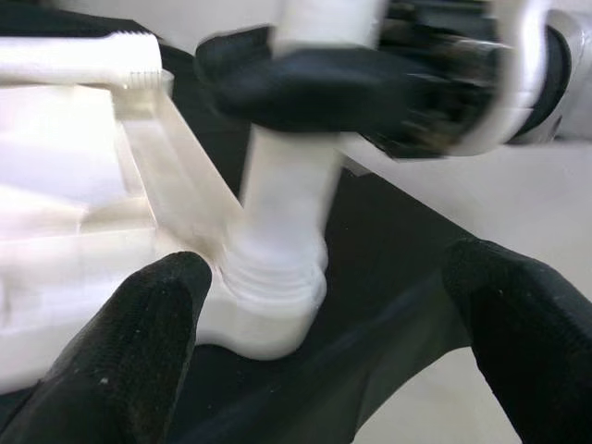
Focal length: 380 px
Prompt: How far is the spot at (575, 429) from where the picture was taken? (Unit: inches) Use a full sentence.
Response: The camera depth at the spot at (575, 429) is 2.4 inches.

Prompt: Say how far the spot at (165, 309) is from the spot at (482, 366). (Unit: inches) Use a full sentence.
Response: Measured point to point, the spot at (165, 309) and the spot at (482, 366) are 2.7 inches apart.

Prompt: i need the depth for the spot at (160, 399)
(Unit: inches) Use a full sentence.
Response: In this image, the depth of the spot at (160, 399) is roughly 2.7 inches.

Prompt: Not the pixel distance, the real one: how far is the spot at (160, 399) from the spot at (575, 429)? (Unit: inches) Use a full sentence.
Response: The spot at (160, 399) and the spot at (575, 429) are 2.7 inches apart.

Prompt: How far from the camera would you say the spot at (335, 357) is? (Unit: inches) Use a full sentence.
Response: The photo places the spot at (335, 357) at a depth of 9.2 inches.

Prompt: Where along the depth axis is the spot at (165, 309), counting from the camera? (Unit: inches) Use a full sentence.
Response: The distance from the camera to the spot at (165, 309) comes out to 2.8 inches.

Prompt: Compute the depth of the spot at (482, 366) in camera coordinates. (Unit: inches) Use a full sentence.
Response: The spot at (482, 366) lies at roughly 3.3 inches from the camera.

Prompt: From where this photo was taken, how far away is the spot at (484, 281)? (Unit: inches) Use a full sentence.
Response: The camera sees the spot at (484, 281) at a depth of 3.2 inches.

